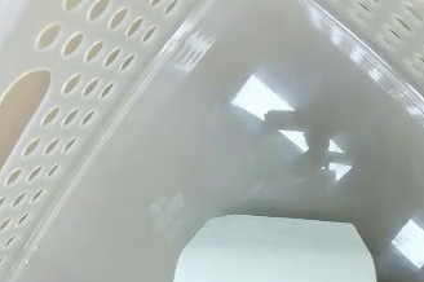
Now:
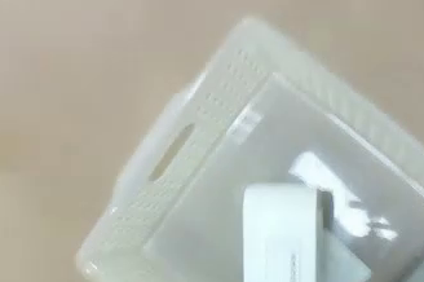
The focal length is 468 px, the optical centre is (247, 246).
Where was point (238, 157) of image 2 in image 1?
[161, 134]
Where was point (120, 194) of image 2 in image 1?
out of view
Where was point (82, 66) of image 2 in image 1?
out of view
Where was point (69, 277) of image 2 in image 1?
out of view
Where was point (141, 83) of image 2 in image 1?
out of view
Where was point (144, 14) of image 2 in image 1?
out of view
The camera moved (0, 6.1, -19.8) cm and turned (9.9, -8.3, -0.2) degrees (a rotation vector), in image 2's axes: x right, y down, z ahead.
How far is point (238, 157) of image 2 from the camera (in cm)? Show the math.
Same point in image 1: (161, 134)
Lens distortion: small
Without the rotation = (161, 134) rotated by (-9.9, 8.3, 0.2) degrees = (231, 218)
Parallax in y = 218 − 157 = 61 px
Pixels from centre = 218 − 246 = -28 px
Depth = (focal length × move down − pixels from centre × move ahead) ÷ parallax = (468 × 6.1 − (-28) × (-19.8)) ÷ 61 = (2854.8 − 554.4) ÷ 61 = 2300.4 ÷ 61 = 37.7 cm
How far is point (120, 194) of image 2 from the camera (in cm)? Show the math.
Same point in image 1: out of view, so can't triangulate
Depth by eye ≈ 32.3 cm
